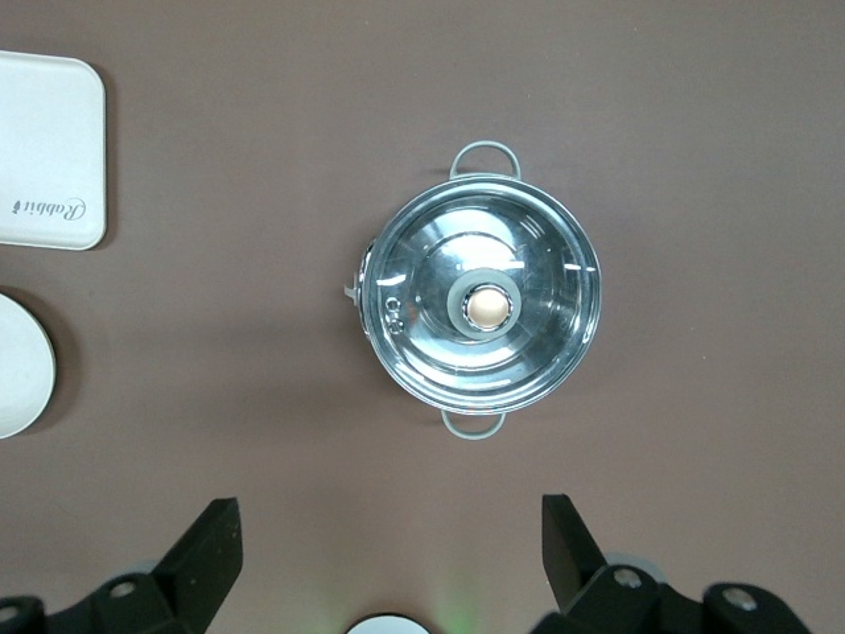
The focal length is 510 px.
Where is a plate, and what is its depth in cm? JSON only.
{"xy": [28, 362], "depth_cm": 63.4}
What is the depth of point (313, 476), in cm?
67.3
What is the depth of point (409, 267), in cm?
57.8
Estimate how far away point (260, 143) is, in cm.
60.7
